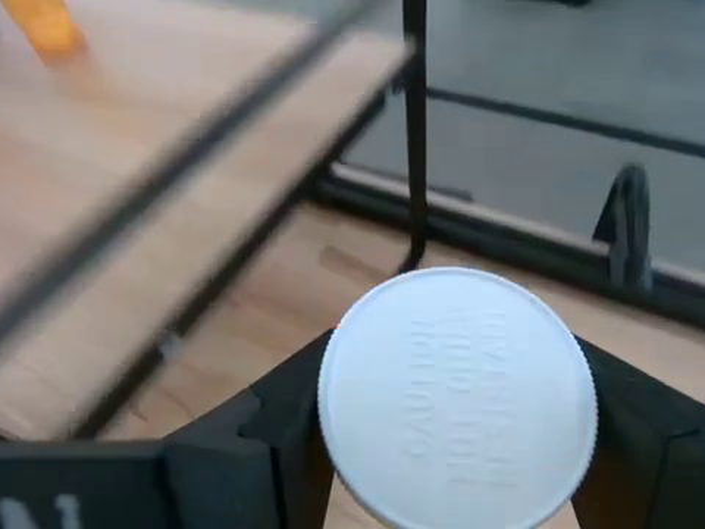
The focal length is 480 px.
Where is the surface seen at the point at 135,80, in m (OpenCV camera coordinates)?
(-0.094, -0.080, 0.214)

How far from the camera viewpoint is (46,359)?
129mm

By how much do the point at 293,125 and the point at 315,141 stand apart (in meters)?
0.01

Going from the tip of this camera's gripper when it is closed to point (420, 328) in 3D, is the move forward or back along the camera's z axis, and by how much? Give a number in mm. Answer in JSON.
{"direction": "back", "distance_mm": 28}

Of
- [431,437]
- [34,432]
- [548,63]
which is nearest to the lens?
[431,437]

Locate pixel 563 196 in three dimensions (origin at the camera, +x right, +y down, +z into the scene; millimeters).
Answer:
(669, -216, 1449)

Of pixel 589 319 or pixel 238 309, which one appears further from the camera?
pixel 238 309

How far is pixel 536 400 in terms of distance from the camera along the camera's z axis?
0.239 feet

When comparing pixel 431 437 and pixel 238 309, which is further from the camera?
pixel 238 309

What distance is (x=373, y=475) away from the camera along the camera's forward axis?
70 mm

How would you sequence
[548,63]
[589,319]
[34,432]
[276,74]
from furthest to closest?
1. [548,63]
2. [589,319]
3. [276,74]
4. [34,432]

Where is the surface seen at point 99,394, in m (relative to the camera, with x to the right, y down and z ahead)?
(-0.062, 0.032, 0.122)

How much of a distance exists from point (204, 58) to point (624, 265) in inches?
9.79

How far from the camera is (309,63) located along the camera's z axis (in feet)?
0.68

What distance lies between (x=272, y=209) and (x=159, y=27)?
0.15 meters

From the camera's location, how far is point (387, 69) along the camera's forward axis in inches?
7.78

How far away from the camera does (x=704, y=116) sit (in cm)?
161.7

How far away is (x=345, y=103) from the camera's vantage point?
0.609 ft

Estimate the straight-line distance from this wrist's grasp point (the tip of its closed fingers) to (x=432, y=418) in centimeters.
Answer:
3.6

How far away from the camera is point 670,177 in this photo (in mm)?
1452

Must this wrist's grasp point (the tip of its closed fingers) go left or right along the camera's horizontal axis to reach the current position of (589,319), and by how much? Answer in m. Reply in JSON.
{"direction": "right", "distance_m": 0.122}

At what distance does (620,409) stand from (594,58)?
2280mm

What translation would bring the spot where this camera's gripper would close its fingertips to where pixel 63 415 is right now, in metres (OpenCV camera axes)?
(-0.089, 0.017, 0.011)

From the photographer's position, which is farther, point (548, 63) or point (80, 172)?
point (548, 63)

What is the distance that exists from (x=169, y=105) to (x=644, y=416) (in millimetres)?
198

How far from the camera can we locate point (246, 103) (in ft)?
0.63

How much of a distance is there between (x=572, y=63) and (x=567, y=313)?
2006 millimetres
